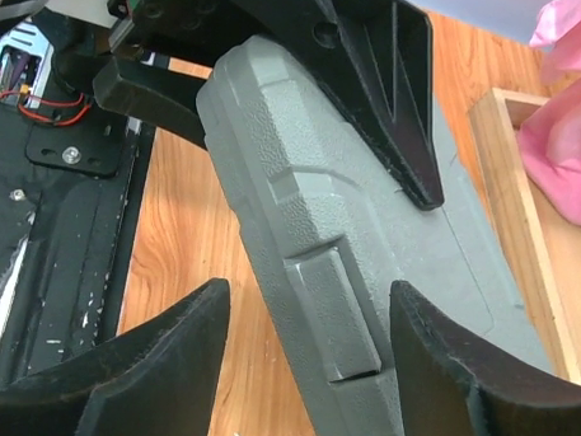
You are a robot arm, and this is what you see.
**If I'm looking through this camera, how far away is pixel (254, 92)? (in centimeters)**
Depth: 16.5 centimeters.

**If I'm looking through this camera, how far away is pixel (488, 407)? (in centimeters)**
Depth: 5.8 centimeters.

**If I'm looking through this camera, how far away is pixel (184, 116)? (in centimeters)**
Depth: 19.9 centimeters.

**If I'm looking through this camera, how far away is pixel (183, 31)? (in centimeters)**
Depth: 18.1 centimeters.

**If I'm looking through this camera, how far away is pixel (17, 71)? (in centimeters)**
Depth: 44.4 centimeters.

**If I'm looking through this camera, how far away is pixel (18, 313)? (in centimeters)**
Depth: 36.8 centimeters.

